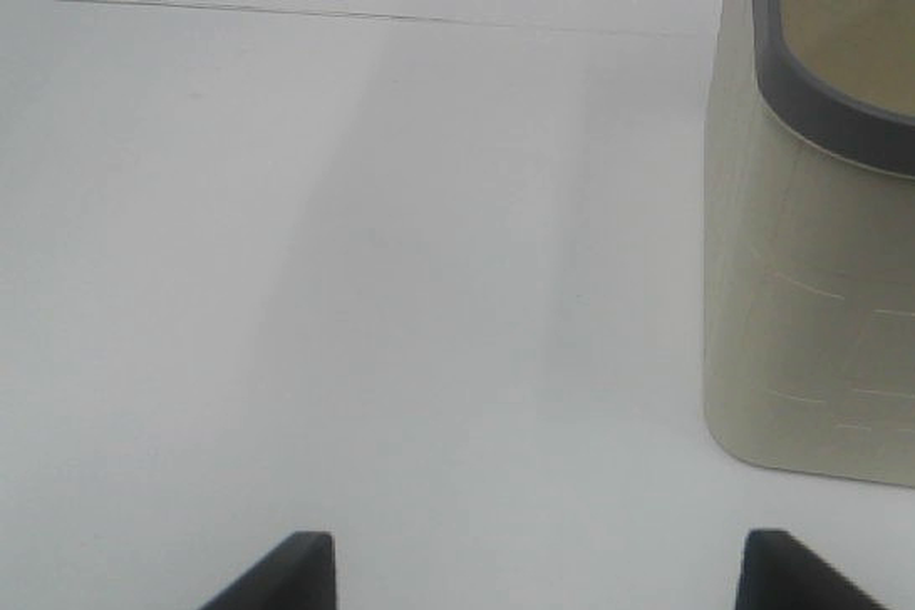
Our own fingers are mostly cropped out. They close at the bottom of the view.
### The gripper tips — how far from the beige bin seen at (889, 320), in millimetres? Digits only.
257

